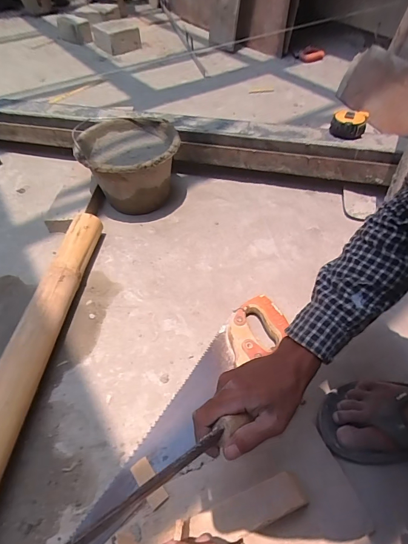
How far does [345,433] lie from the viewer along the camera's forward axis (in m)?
0.477

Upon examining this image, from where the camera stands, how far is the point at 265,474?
46.3 cm

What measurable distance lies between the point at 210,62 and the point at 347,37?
0.661 metres

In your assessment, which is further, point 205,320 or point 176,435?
point 205,320

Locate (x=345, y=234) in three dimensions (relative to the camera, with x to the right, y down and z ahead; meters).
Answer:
(0.331, -0.088, 0.786)

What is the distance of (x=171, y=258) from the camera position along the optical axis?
756 millimetres

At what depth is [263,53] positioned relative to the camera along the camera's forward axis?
1.583 m

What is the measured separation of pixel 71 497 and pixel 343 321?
17.05 inches

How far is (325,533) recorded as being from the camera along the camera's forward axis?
41.8 centimetres

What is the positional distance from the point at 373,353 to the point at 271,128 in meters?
0.592

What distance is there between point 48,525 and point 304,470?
0.348 meters

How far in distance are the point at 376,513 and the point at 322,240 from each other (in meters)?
0.522

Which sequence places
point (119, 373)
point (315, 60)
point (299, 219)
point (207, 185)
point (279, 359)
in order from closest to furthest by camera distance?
point (279, 359), point (119, 373), point (299, 219), point (207, 185), point (315, 60)

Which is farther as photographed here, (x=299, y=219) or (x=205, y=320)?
(x=299, y=219)

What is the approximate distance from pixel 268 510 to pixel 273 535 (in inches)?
2.45

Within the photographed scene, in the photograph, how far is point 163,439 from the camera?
50.0 centimetres

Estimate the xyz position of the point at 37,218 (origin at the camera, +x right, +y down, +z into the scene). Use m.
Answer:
(-0.427, -0.137, 0.876)

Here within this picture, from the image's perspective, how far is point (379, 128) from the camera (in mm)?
1113

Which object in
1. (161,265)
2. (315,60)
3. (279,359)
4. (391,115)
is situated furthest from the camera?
(315,60)

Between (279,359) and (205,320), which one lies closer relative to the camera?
(279,359)

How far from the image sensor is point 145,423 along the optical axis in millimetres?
526

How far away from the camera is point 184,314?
0.659 metres

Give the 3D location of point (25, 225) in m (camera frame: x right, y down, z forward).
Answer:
(-0.446, -0.117, 0.858)
